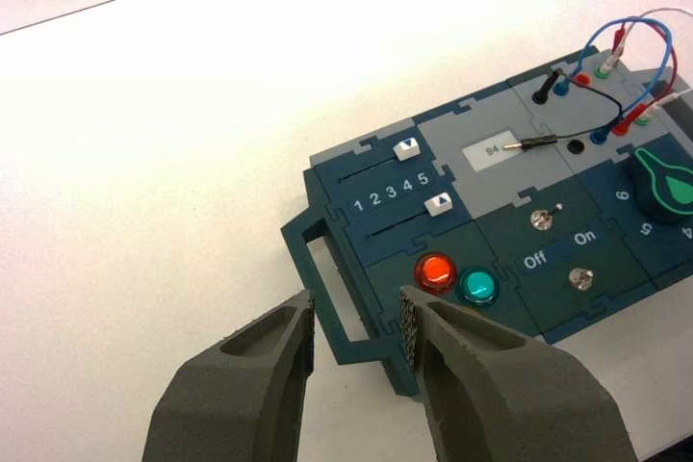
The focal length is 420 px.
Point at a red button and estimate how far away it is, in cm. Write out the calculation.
Position in the image: (434, 271)
Edge pixels: (415, 273), (456, 273)
Apparent size = 456 - 415 = 41 px
Physical size ≈ 3.2 cm
Depth = focal length · physical size / apparent size = 420 · 3.2 / 41 = 32.8 cm
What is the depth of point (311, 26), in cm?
53.0
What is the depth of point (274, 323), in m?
0.094
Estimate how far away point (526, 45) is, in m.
0.509
